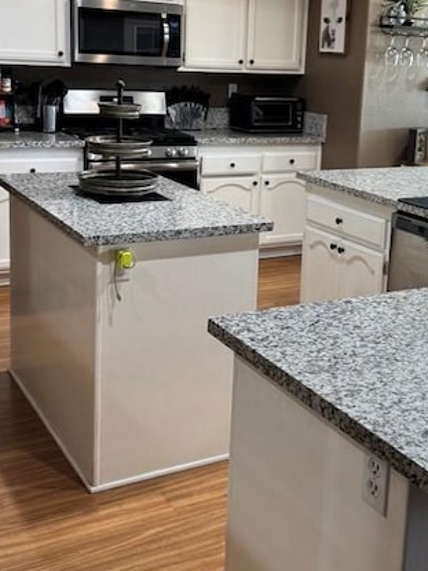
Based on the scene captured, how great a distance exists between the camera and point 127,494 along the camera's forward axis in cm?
275

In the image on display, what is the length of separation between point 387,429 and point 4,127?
14.2 ft

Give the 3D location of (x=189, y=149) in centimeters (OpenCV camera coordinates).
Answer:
(-16, -89, 508)

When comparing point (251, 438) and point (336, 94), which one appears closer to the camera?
point (251, 438)

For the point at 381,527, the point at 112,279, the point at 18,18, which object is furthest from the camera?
the point at 18,18

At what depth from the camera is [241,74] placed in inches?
234

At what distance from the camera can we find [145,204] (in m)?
2.92

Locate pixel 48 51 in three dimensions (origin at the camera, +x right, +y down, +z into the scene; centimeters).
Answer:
(-101, -144, 479)

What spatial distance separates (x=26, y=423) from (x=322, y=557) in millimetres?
1995

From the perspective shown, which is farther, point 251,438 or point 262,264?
point 262,264

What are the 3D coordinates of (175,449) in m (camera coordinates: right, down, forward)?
(-0.13, 0.57, 2.86)

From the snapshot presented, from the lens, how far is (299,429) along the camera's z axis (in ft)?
4.89

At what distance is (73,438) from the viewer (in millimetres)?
2871

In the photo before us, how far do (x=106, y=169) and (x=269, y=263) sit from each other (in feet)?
8.85

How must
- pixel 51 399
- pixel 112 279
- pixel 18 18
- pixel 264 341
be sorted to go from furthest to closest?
pixel 18 18
pixel 51 399
pixel 112 279
pixel 264 341

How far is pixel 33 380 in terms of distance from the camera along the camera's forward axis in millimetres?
3319

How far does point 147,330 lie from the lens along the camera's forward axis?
8.74 feet

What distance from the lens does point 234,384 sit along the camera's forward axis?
1.69 m

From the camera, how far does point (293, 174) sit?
18.3 ft

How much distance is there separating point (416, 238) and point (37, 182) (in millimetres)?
1564

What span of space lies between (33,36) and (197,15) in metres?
1.15

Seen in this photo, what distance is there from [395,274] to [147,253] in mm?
1132

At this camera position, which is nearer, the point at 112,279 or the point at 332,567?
the point at 332,567
